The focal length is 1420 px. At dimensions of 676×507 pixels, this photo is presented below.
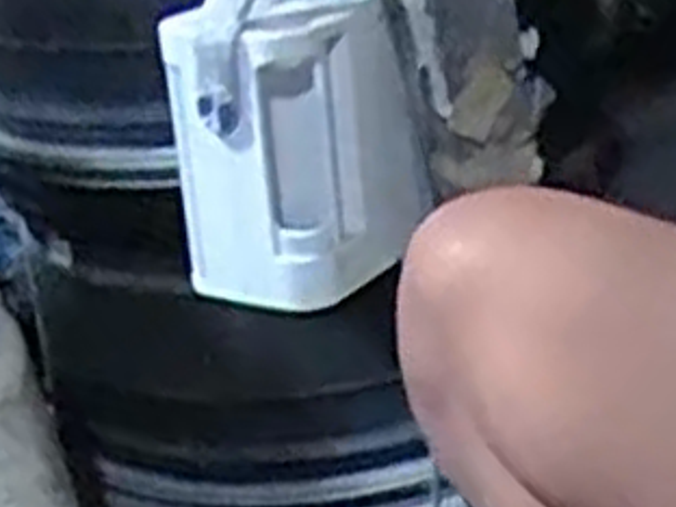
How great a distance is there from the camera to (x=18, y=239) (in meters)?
1.236

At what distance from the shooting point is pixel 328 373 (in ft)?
3.546

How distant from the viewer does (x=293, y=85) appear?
73.8cm

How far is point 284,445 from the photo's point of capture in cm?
110.0

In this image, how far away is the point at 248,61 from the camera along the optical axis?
722 millimetres

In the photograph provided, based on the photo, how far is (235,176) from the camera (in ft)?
2.482

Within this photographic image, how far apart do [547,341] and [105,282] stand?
55.7cm

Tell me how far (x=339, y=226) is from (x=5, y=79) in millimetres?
358

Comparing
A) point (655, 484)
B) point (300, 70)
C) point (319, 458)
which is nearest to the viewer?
point (655, 484)

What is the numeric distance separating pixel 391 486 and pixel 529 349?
609 mm

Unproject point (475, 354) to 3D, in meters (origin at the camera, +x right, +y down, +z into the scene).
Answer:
(0.051, 0.037, 0.525)

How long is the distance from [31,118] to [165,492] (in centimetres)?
31.2

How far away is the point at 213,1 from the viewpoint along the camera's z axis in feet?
2.390

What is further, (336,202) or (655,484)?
(336,202)

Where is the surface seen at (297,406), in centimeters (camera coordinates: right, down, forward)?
(-3.0, 11.7, 109.0)

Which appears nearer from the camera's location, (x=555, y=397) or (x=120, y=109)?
(x=555, y=397)

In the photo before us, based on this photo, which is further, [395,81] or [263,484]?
[263,484]

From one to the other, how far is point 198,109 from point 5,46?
1.063ft

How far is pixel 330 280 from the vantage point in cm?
77.9

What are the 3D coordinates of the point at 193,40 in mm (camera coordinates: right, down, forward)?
(-74, -109, 732)

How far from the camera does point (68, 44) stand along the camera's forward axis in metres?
0.965

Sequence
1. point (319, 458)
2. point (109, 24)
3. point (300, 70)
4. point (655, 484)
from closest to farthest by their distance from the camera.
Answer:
point (655, 484) → point (300, 70) → point (109, 24) → point (319, 458)

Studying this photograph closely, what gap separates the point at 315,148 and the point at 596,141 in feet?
2.655
